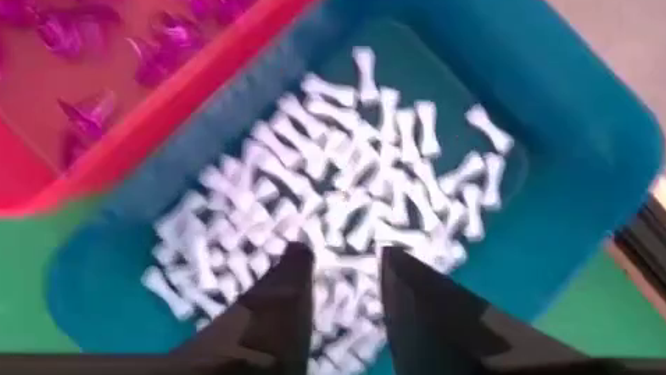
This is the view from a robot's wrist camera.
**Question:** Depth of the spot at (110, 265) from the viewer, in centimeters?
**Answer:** 17.5 cm.

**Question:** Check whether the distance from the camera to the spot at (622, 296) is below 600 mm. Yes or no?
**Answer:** Yes.

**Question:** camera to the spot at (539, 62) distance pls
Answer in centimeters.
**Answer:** 18.7 cm.

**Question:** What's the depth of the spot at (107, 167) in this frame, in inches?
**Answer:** 6.1 in.

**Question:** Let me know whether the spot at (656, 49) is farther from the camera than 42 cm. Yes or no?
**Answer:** No.

